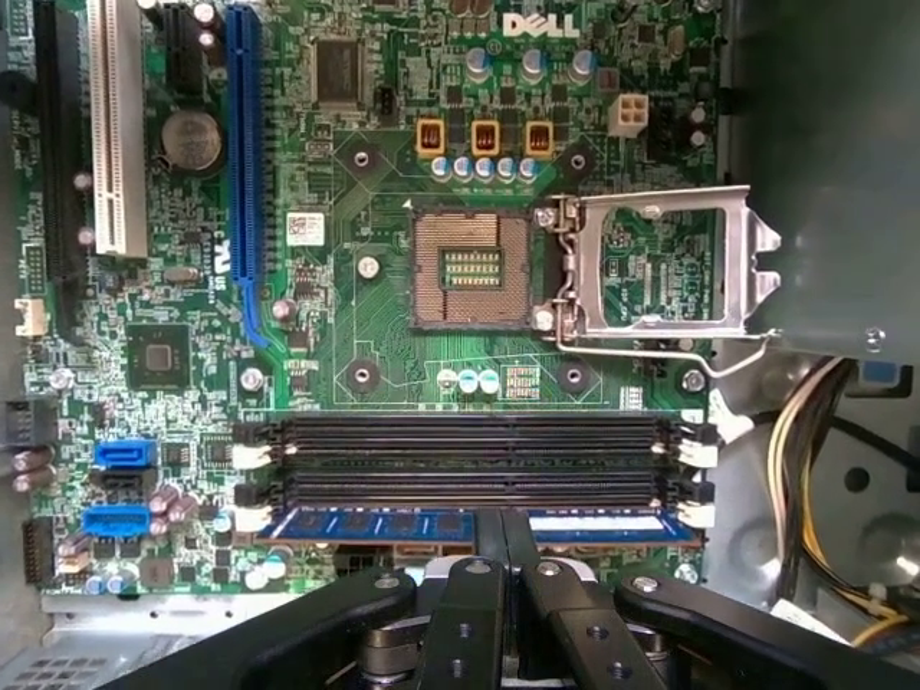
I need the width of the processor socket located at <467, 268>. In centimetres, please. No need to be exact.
4 centimetres

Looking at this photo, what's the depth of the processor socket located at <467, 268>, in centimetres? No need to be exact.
20 centimetres

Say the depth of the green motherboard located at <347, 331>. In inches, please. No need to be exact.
8 inches

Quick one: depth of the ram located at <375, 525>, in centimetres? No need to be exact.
18 centimetres

